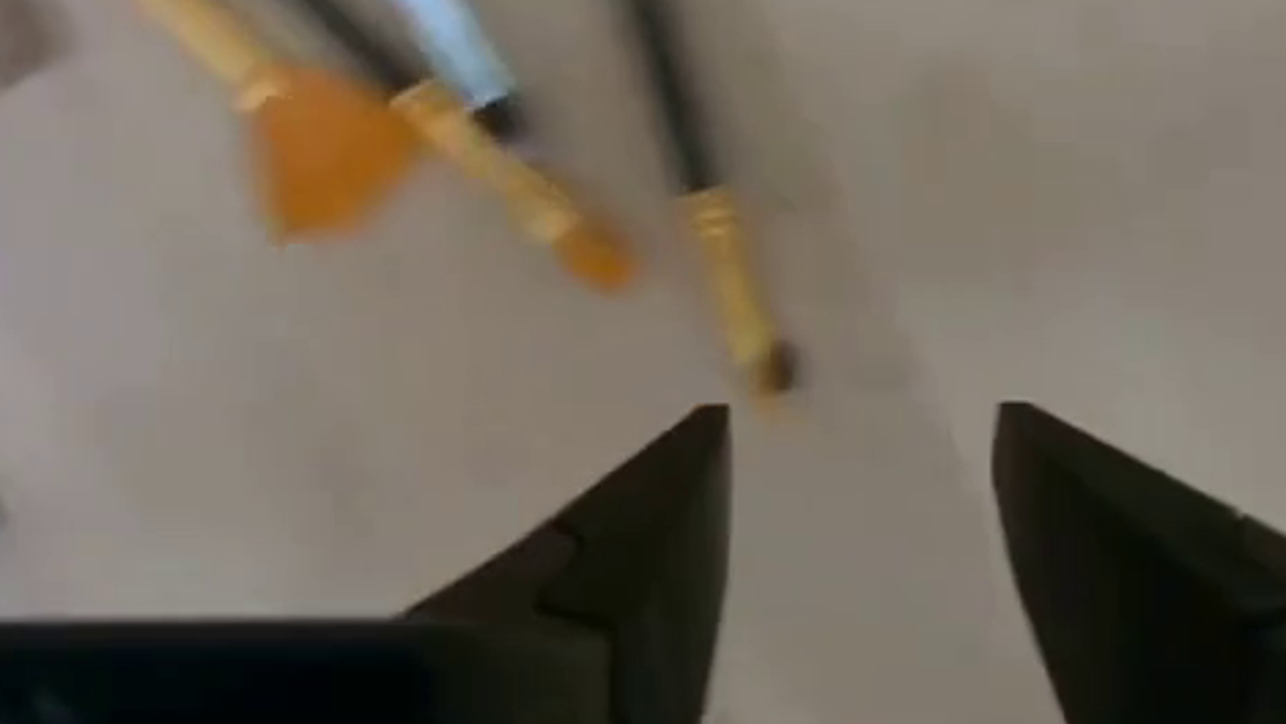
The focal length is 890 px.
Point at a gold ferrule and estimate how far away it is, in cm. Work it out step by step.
Position in the image: (711, 215)
Edges: (704, 190), (758, 359)
Apparent size = sqrt((758 - 704)**2 + (359 - 190)**2) = 177 px
Real size ~ 2.9 cm
Depth = focal length * real size / apparent size = 890 * 2.9 / 177 = 14.6 cm
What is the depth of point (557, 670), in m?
0.049
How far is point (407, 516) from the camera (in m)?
0.163
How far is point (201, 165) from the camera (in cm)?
14.3
